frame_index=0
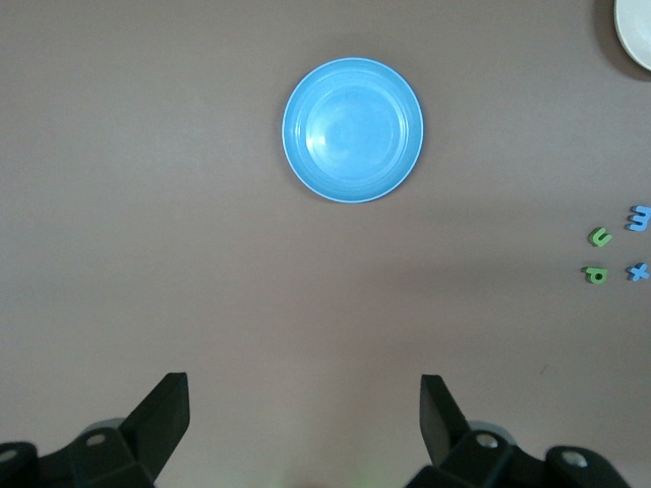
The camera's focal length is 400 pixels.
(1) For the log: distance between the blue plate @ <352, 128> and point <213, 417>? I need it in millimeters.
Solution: 532
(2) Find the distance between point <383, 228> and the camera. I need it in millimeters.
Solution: 607
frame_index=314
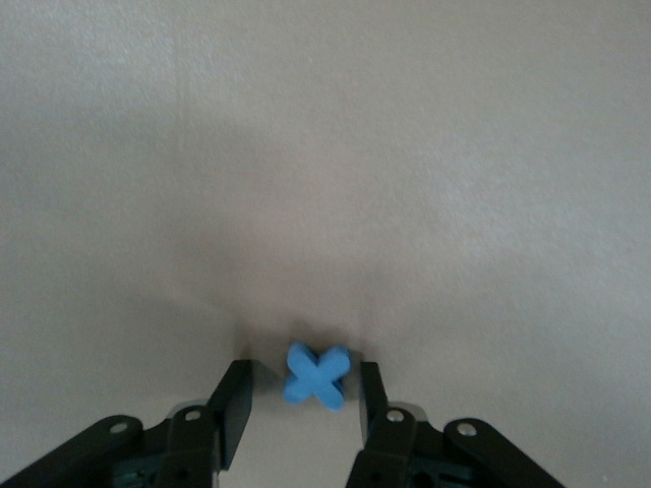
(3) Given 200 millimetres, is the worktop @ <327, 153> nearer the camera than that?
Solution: Yes.
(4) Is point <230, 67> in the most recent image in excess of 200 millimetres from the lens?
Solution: No.
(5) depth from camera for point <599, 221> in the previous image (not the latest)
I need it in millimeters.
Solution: 596
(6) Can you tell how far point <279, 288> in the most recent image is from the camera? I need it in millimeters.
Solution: 151
